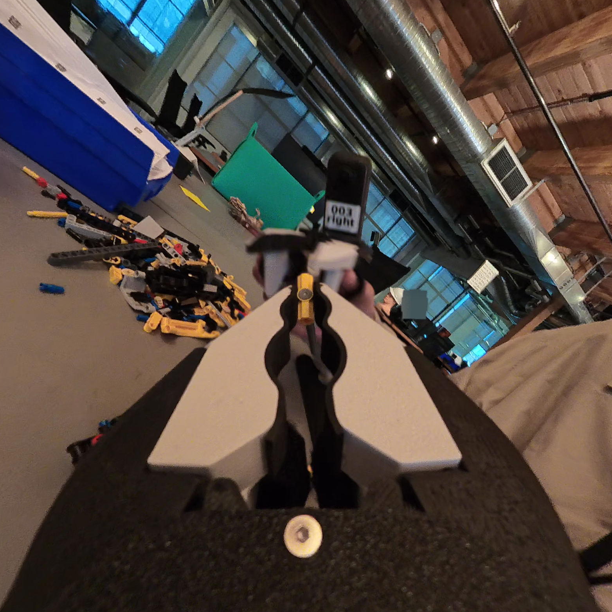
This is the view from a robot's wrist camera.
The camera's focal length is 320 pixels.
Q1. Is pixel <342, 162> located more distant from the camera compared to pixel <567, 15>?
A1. no

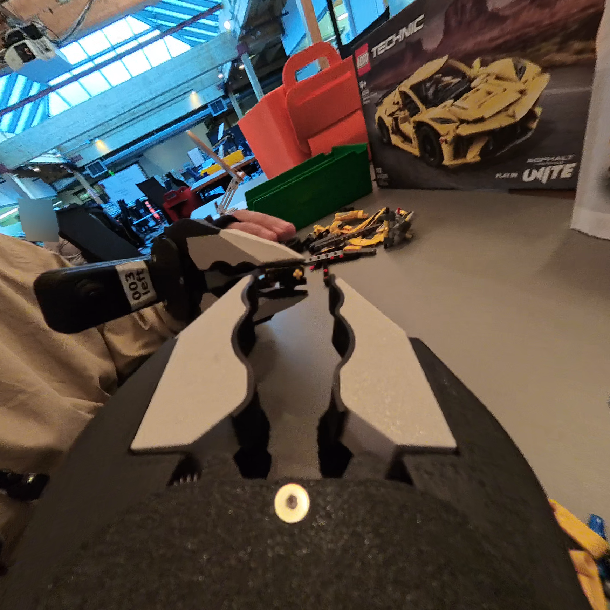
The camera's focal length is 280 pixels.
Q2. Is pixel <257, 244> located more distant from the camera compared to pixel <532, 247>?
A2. no

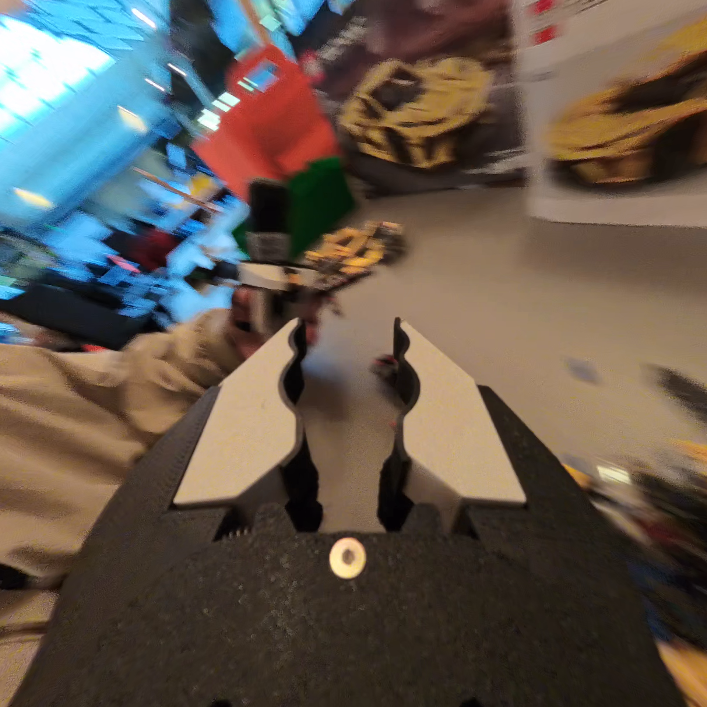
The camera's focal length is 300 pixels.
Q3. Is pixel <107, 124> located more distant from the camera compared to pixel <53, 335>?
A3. yes

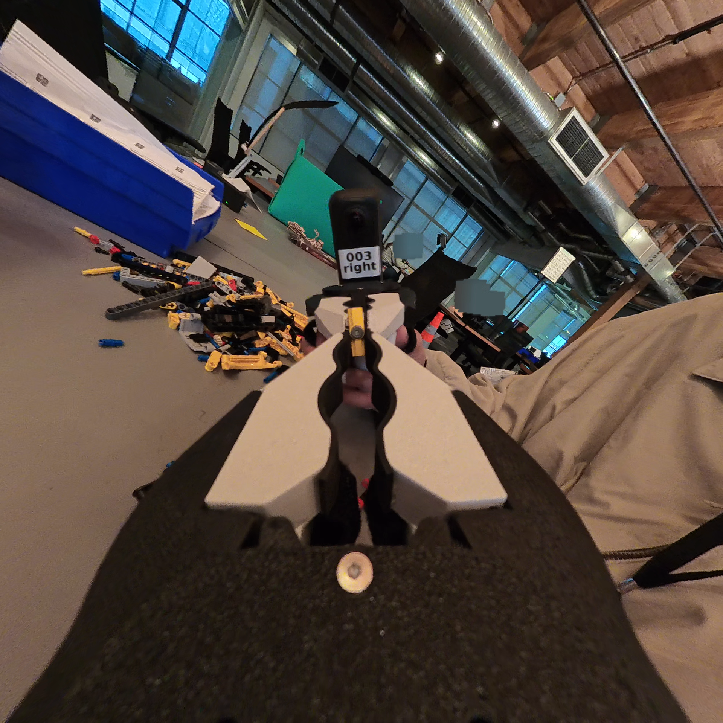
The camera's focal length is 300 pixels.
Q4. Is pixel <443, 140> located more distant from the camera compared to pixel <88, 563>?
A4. yes

